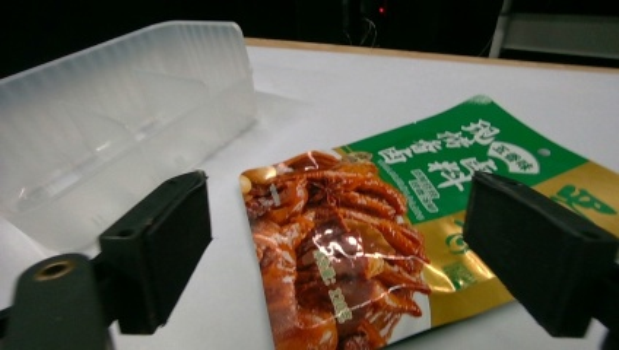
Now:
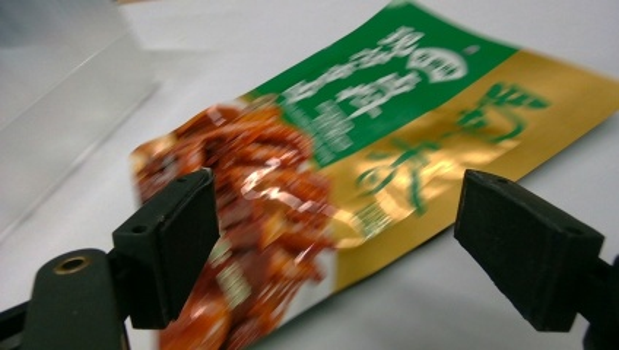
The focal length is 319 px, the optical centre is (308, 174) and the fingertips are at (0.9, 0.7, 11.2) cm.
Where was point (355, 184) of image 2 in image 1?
[444, 243]
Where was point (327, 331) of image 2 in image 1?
out of view
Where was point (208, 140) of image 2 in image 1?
[311, 179]
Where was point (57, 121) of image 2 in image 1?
[185, 136]
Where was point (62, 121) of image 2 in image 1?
[187, 137]
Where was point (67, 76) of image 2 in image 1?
[204, 103]
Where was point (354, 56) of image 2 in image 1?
[439, 135]
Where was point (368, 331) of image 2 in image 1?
out of view
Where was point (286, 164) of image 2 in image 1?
[386, 214]
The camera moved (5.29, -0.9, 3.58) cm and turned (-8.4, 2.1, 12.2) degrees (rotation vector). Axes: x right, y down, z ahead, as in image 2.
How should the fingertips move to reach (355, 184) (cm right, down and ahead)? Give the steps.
In image 1: (444, 243)
Lens distortion: small
Without the rotation = (444, 243) rotated by (8.4, -2.1, -12.2) degrees = (435, 167)
Disparity in x = 435 - 355 = 80 px
Pixels from centre = 435 - 308 = 127 px
Depth = (focal length * move right - pixels from centre * move ahead) / disparity = (319 * 5.29 - 127 * 3.58) / 80 = (1687.51 - 454.66) / 80 = 1232.85 / 80 = 15.4 cm
Right of the camera = (x - centre x) * depth / focal length = (355 - 308) * 15.4 / 319 = 2.3 cm
Down from the camera = (y - centre y) * depth / focal length = (184 - 174) * 15.4 / 319 = 0.5 cm
From the fingertips = (right, down, depth) - fingertips = (2.3, 0.5, 15.4) - (0.9, 0.7, 11.2) = (1.4, -0.2, 4.2) cm
Between the fingers? no
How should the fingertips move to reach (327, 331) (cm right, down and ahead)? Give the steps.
In image 1: out of view, so can't triangulate
Estimated depth ≈ 12.5 cm
Right of the camera = (x - centre x) * depth / focal length = (327 - 308) * 12.5 / 319 = 0.7 cm
Down from the camera = (y - centre y) * depth / focal length = (331 - 174) * 12.5 / 319 = 6.2 cm
From the fingertips = (right, down, depth) - fingertips = (0.7, 6.2, 12.5) - (0.9, 0.7, 11.2) = (-0.2, 5.5, 1.3) cm
Between the fingers? no
